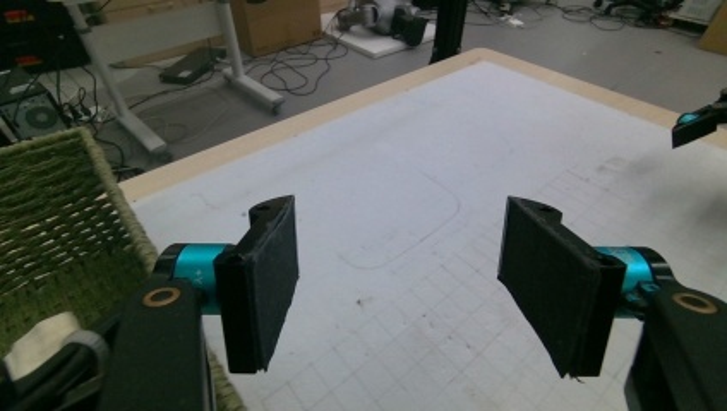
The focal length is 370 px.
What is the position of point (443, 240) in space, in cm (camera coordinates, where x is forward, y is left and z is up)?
(34.8, -7.6, -3.4)

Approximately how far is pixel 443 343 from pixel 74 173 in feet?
0.99

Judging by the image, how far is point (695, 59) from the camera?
7.702 ft

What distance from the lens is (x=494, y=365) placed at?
0.852 ft

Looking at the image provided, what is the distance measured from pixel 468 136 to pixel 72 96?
2.18 meters

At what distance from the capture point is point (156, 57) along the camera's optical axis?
7.208 ft

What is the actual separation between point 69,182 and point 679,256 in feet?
1.72

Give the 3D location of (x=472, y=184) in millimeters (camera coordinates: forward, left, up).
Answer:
(413, -123, 22)

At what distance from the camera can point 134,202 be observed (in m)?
0.39

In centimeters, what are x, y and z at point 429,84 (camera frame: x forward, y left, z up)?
(60.1, -10.9, 19.4)

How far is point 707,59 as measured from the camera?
2349 millimetres

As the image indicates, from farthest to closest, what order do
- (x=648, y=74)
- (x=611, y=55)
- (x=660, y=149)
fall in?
(x=611, y=55), (x=648, y=74), (x=660, y=149)

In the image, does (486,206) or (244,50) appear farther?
(244,50)

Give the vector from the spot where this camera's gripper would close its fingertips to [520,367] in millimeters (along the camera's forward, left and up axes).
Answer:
(147, -101, -109)

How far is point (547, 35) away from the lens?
8.814ft

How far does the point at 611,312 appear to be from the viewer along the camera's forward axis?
0.07 m

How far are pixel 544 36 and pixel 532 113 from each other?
2595 mm

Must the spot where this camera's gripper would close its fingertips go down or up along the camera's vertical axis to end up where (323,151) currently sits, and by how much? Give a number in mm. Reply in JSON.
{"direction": "up", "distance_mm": 71}

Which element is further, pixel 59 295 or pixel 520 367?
pixel 59 295

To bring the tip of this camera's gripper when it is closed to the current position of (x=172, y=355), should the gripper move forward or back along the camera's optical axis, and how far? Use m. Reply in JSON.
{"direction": "back", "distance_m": 0.059}

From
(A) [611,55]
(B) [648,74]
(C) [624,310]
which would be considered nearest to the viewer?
(C) [624,310]

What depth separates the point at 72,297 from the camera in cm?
29.0

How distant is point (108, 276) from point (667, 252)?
49.6 cm

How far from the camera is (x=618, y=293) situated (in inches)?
2.58

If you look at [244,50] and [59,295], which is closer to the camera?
[59,295]

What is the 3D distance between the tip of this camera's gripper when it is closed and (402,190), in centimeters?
29.1

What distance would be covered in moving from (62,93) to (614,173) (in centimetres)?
242.8
